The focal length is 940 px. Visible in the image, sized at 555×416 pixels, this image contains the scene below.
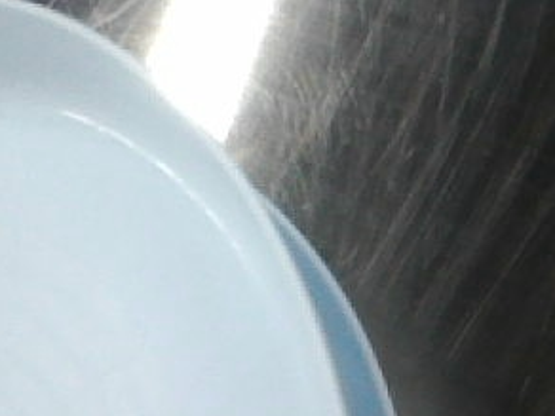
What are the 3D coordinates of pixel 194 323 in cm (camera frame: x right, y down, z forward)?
(-1.3, 1.9, 15.3)

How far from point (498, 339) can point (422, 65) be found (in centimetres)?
6.3

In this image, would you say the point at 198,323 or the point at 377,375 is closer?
the point at 198,323

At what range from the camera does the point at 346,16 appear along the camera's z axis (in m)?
0.218

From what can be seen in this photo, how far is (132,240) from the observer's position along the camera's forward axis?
16.0 cm

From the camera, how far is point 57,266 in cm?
16.5

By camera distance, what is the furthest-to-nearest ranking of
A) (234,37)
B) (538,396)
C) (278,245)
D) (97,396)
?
1. (234,37)
2. (538,396)
3. (97,396)
4. (278,245)

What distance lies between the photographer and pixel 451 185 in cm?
19.7

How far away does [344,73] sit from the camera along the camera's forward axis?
214 mm

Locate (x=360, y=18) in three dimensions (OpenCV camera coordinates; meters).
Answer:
(0.019, -0.043, 0.217)

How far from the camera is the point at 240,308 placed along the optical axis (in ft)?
0.484

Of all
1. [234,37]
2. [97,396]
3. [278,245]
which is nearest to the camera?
[278,245]

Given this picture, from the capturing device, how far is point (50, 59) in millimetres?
160

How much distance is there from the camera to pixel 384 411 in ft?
0.589

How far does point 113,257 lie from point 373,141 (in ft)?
0.227

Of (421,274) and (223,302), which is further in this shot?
(421,274)

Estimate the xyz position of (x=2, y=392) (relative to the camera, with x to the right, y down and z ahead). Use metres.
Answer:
(-0.047, 0.032, 0.167)

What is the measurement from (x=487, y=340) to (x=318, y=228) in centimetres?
4.4

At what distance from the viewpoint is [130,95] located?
0.505 ft

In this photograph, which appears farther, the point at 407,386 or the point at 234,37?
the point at 234,37

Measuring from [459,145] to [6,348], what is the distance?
9.8cm
